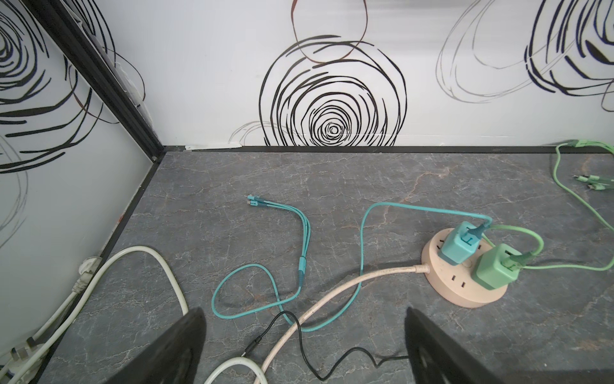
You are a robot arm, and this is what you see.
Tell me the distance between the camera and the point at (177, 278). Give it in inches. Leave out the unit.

13.1

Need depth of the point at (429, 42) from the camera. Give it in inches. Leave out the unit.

14.2

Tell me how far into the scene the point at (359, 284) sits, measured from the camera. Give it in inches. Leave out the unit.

12.4

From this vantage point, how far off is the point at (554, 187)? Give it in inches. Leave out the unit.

15.8

